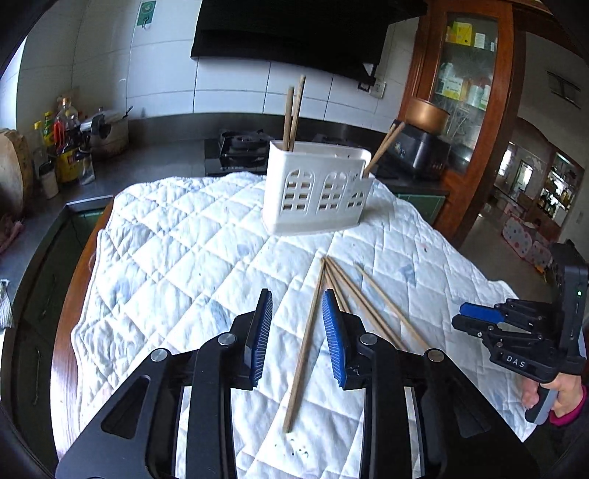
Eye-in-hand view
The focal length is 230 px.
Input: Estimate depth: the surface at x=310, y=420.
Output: About 16.4 cm.
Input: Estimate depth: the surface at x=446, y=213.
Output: About 104.6 cm.
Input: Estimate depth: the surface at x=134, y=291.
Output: About 23.8 cm.
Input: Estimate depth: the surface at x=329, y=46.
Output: About 76.5 cm.
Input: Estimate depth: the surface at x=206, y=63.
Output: About 71.3 cm.
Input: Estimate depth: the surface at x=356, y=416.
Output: About 16.9 cm.
